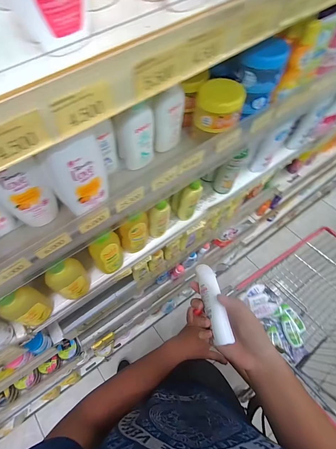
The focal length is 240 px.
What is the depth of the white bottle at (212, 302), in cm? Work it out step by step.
Opposite edges: (202, 264), (225, 345)
Actual size: about 13.1 cm
Size in pixels = sqrt((225 - 202)^2 + (345 - 264)^2) = 84 px
Distance from the camera = focal length * actual size / size in pixels = 240 * 13.1 / 84 = 37.4 cm
